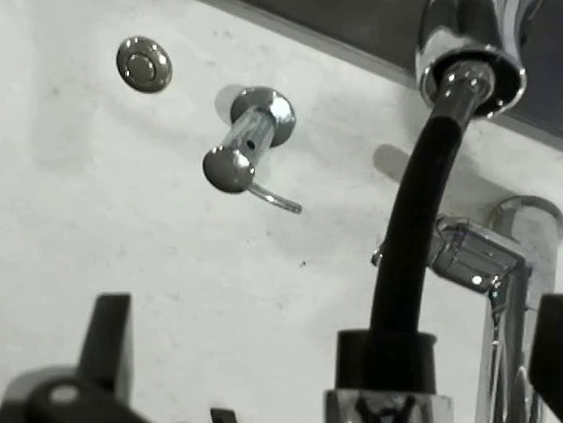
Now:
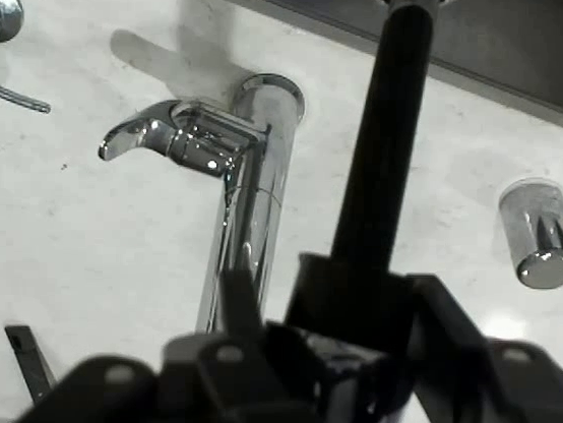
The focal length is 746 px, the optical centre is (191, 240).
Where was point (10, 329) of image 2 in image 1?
[215, 412]
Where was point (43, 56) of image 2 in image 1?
[305, 162]
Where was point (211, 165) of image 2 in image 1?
[476, 280]
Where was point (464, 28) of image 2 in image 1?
out of view
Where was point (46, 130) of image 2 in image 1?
[293, 229]
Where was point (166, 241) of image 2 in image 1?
hidden
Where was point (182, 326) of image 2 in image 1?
out of view
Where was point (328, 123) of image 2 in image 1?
out of view
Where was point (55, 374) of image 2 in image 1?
out of view
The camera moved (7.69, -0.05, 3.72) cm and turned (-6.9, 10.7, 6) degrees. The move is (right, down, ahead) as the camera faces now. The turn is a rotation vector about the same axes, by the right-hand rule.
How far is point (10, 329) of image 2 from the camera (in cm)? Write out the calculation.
In image 1: (215, 412)
Lens distortion: small
Without the rotation = (215, 412) rotated by (6.9, -10.7, -6) degrees = (89, 324)
Disparity in x = 89 - 10 = 79 px
Pixels from centre = 89 - 191 = -102 px
Depth = (focal length · move right - pixels from centre · move ahead) / disparity = (746 · 7.69 - (-102) · 3.72) / 79 = (5736.74 - (-379.44)) / 79 = 6116.18 / 79 = 77.4 cm
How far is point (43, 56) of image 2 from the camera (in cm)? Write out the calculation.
In image 1: (305, 162)
Lens distortion: small
Without the rotation = (305, 162) rotated by (6.9, -10.7, -6) degrees = (152, 66)
Disparity in x = 152 - 43 = 109 px
Pixels from centre = 152 - 191 = -39 px
Depth = (focal length · move right - pixels from centre · move ahead) / disparity = (746 · 7.69 - (-39) · 3.72) / 109 = (5736.74 - (-145.08)) / 109 = 5881.82 / 109 = 54.0 cm
